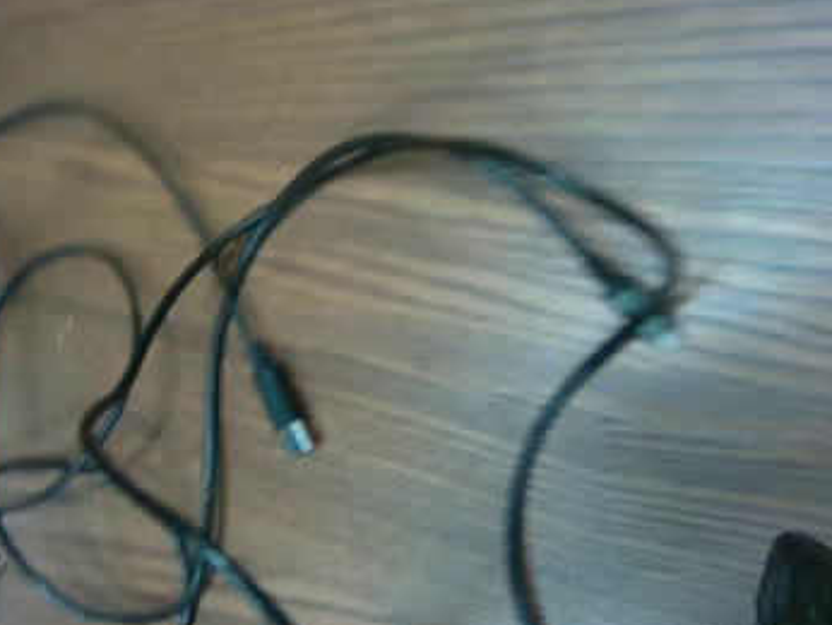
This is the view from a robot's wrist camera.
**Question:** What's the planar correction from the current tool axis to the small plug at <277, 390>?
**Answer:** 4.4 centimeters to the left and 9.8 centimeters down

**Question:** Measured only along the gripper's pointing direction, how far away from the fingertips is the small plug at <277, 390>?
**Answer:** 19.4 centimeters

